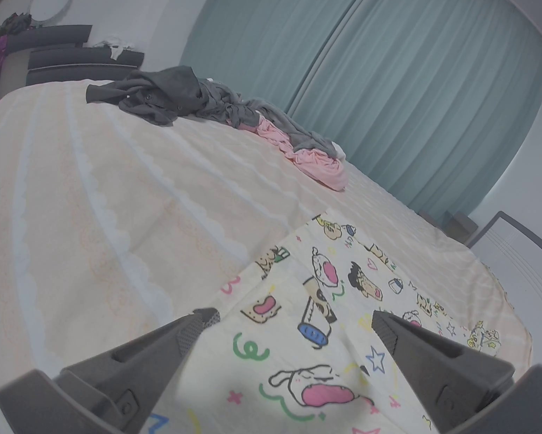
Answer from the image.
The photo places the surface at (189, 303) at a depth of 10.6 centimeters.
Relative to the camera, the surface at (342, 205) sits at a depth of 38.0 centimeters.
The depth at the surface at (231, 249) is 15.8 centimeters.
